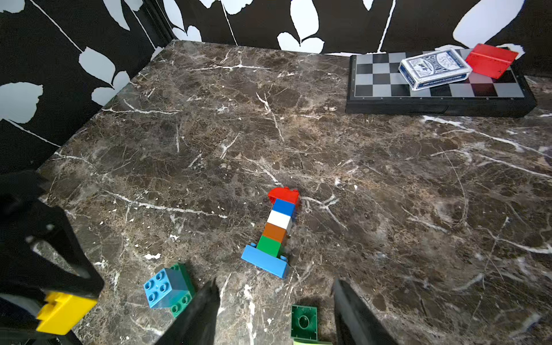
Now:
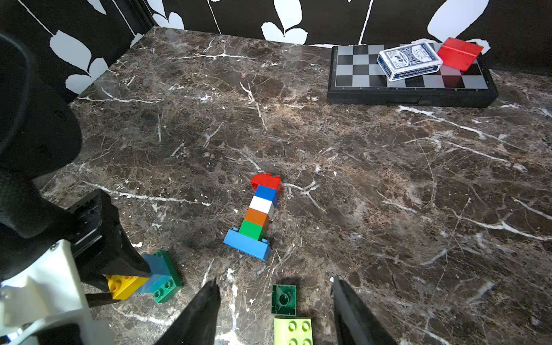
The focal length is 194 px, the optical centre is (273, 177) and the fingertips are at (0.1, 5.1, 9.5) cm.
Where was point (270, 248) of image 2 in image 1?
[288, 266]
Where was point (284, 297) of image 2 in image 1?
[304, 319]
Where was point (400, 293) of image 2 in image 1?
[431, 321]
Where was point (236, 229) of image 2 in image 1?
[254, 244]
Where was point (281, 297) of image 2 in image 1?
[301, 320]
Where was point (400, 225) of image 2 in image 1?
[429, 245]
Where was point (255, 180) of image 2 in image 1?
[273, 193]
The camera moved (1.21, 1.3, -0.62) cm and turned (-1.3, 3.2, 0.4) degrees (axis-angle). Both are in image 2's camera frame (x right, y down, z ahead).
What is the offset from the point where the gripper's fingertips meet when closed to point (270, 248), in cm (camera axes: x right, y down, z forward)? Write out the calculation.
In image 1: (288, 266)
Lens distortion: small, but non-square pixels can throw off triangulation
Depth: about 28.8 cm
Right of the camera: about -0.4 cm
Down from the camera: about 9.9 cm
Offset = (right, down, depth) - fingertips = (-0.4, 9.9, 28.8) - (0.1, 5.1, 9.5) = (-0.5, 4.8, 19.3) cm
Between the fingers? no
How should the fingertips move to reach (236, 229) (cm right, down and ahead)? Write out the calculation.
In image 1: (254, 244)
Lens distortion: small, but non-square pixels can throw off triangulation
Depth: about 29.1 cm
Right of the camera: about -5.5 cm
Down from the camera: about 7.3 cm
Offset = (right, down, depth) - fingertips = (-5.5, 7.3, 29.1) - (0.1, 5.1, 9.5) = (-5.6, 2.2, 19.6) cm
Between the fingers? no
